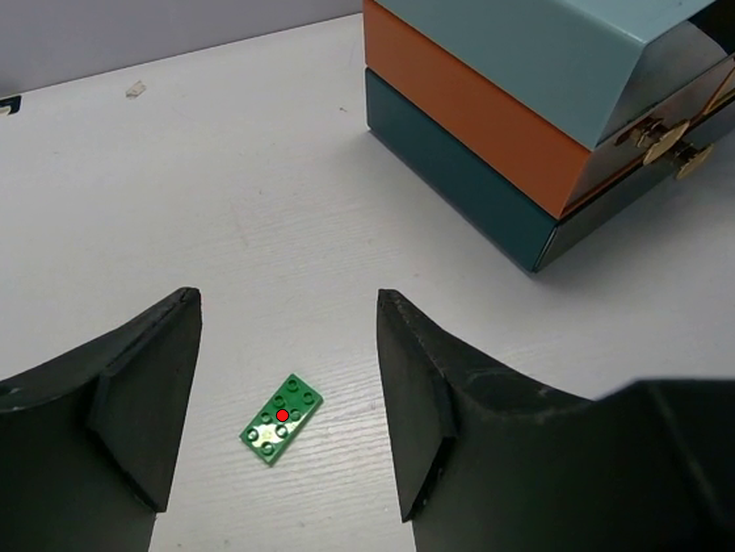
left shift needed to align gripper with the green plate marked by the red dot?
yes
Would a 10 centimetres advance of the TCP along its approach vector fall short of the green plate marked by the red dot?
no
